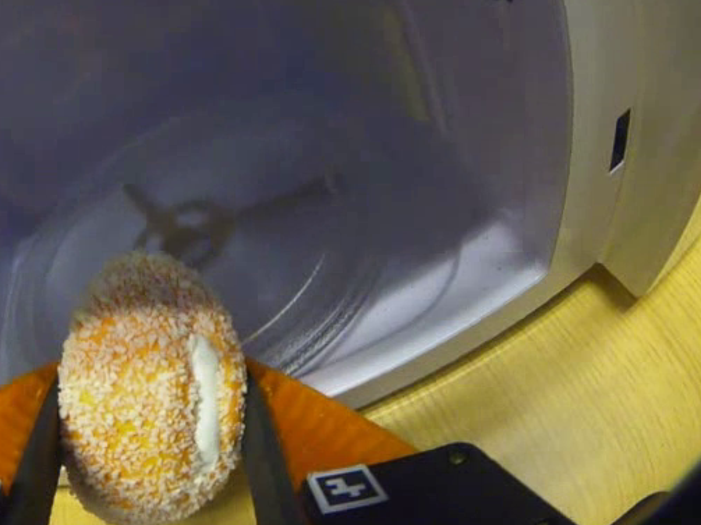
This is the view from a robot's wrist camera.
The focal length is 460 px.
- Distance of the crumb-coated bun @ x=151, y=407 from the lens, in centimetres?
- 10.4 centimeters
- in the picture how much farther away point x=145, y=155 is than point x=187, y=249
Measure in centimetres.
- 7.3 centimeters
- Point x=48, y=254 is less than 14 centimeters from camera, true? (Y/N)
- N
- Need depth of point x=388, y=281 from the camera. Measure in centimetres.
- 19.3 centimeters
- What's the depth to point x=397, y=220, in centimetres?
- 21.3 centimeters
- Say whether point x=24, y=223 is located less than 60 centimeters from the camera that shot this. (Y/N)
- Y
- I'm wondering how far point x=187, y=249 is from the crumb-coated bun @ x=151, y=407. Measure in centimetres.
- 14.6 centimeters
